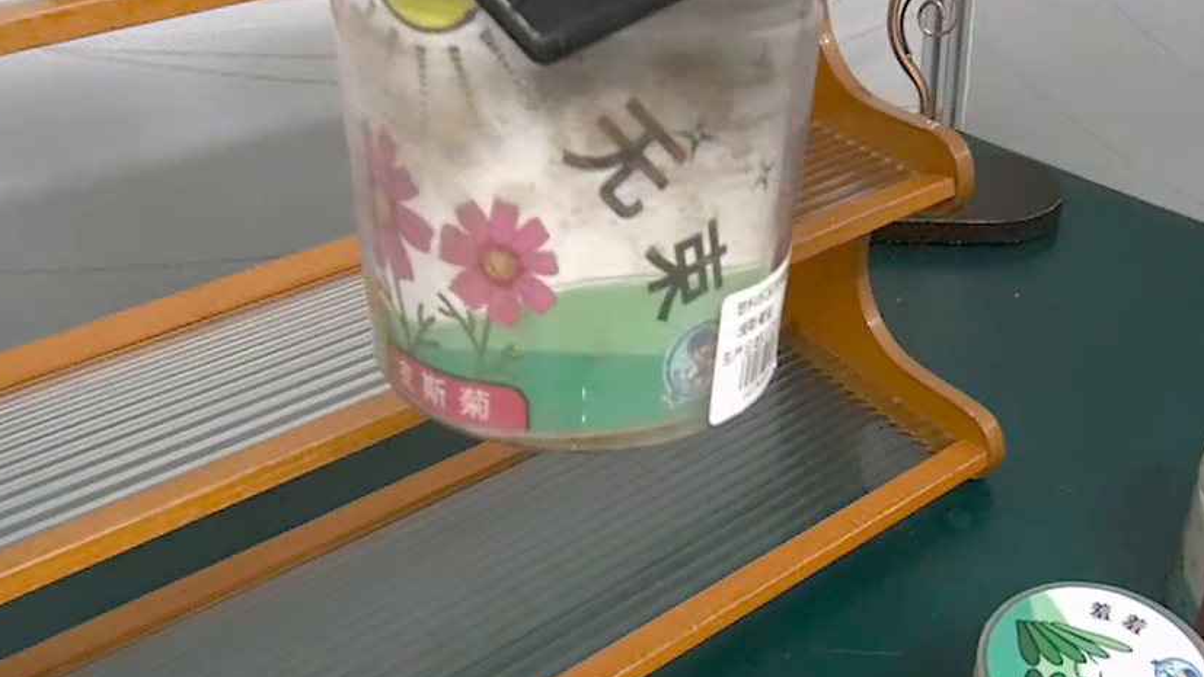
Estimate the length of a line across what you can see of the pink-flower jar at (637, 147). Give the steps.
True span ~ 8.1 cm
Edge pixels: (343, 110), (800, 168)
Apparent span = sqrt((800 - 343)**2 + (168 - 110)**2) = 461 px
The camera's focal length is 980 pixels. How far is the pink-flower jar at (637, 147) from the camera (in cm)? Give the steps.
Depth = focal length * true span / apparent span = 980 * 8.1 / 461 = 17.2 cm
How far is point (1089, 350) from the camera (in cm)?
63.1
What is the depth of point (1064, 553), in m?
0.501
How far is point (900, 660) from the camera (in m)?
0.455
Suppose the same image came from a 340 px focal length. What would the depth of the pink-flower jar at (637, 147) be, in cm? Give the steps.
Depth = focal length * true span / apparent span = 340 * 8.1 / 461 = 6.0 cm
